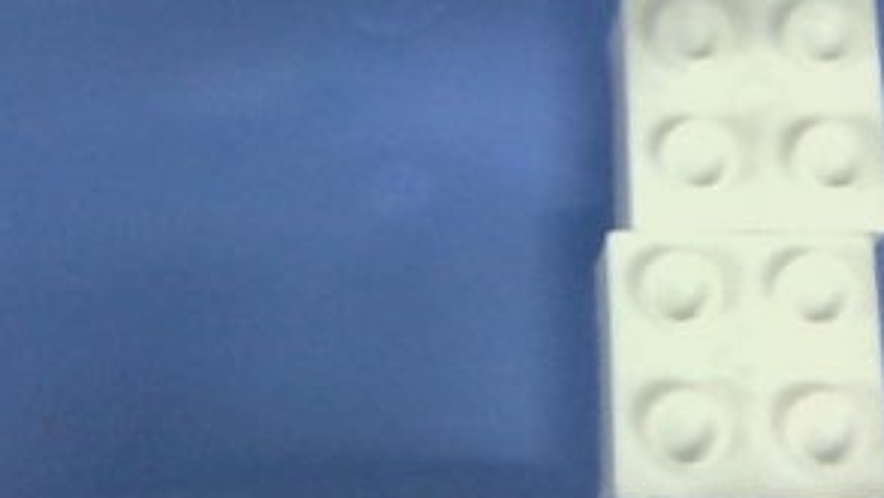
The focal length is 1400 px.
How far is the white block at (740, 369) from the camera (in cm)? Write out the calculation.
Real size ≈ 3.2 cm
Endpoints: (604, 369), (882, 369)
Size in the image = 882 - 604 = 278 px
Distance from the camera = focal length × real size / size in the image = 1400 × 3.2 / 278 = 16.1 cm
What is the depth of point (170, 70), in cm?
19.4
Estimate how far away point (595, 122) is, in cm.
19.3
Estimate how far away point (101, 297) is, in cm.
18.5
